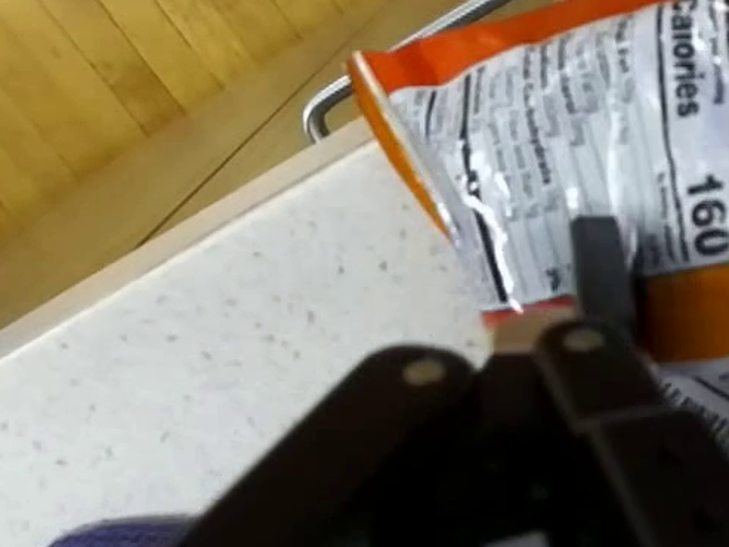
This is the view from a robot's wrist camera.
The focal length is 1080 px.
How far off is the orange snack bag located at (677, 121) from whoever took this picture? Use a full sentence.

As far as I can tell, the orange snack bag located at (677, 121) is 14.7 cm from the camera.

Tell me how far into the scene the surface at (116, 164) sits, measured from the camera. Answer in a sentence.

The distance between the camera and the surface at (116, 164) comes out to 125.6 cm.

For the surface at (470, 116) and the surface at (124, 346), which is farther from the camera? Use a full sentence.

Of the surface at (470, 116) and the surface at (124, 346), the more distant from the viewpoint is the surface at (124, 346).

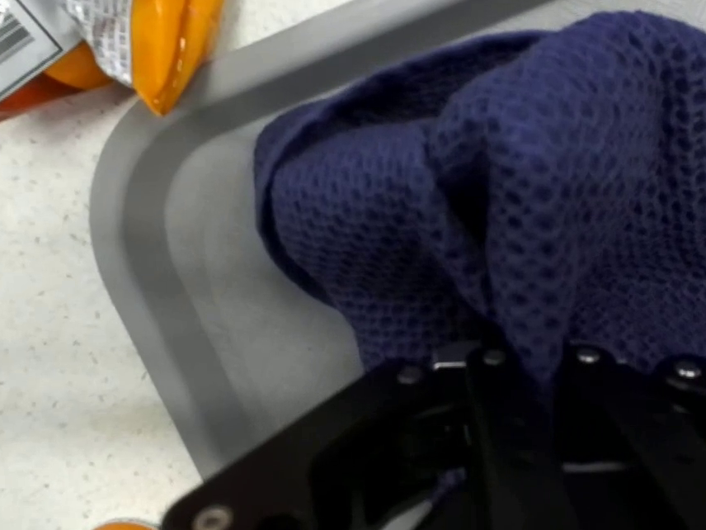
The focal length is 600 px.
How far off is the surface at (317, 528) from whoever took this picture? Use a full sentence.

As far as I can tell, the surface at (317, 528) is 8.3 cm from the camera.

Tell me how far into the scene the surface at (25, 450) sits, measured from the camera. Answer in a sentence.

The distance between the camera and the surface at (25, 450) comes out to 26.9 cm.

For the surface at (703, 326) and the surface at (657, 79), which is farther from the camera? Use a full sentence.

Of the surface at (703, 326) and the surface at (657, 79), the more distant from the viewpoint is the surface at (703, 326).

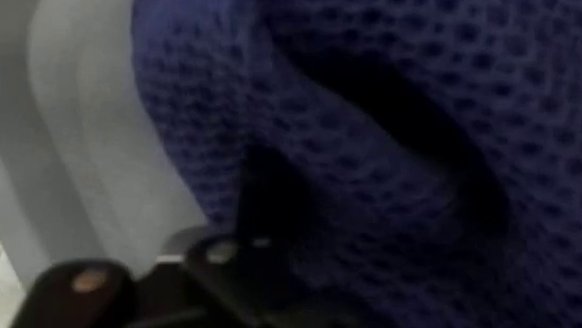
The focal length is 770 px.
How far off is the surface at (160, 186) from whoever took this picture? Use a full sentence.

As far as I can tell, the surface at (160, 186) is 22.8 cm from the camera.

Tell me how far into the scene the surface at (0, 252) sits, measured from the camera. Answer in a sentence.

The distance between the camera and the surface at (0, 252) comes out to 24.8 cm.

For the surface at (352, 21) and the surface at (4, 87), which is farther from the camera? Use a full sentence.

Of the surface at (352, 21) and the surface at (4, 87), the more distant from the viewpoint is the surface at (4, 87).

